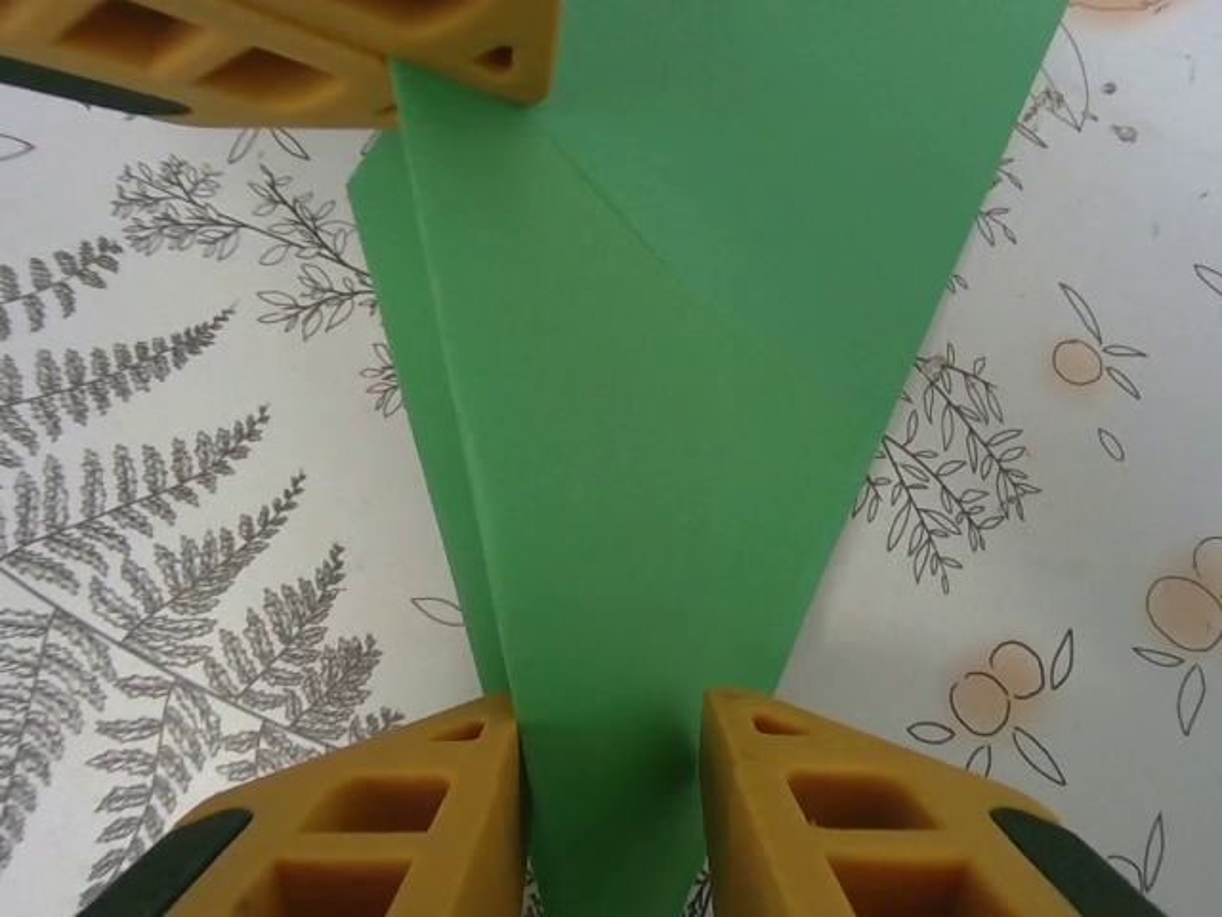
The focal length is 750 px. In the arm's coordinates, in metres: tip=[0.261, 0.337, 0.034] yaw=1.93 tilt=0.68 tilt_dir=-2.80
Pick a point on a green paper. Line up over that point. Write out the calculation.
Green paper: at (379, 190)
Going straight down, the gripper lands at: (616, 722)
Error right in the image ≈ -0.039 m
Error up in the image ≈ 0.084 m
Image right, in the arm's axes = (cos(yaw), sin(yaw)) = (cos(1.93), sin(1.93)) = (-0.352, 0.936)
Image up, in the arm's axes = (-sin(yaw), cos(yaw)) = (-0.936, -0.352)
Move = error right × image right + error up × image up = -0.039 × (-0.352, 0.936) + 0.084 × (-0.936, -0.352) = (-0.065, -0.066) m
New position = tip + move = (0.261, 0.337) + (-0.065, -0.066) = (0.196, 0.271) m
Length of the move = √((-0.065)² + (-0.066)²) = 0.093 m
Lined up before the move (within 0.02 m)? 0.093 ≥ 0.02, so no
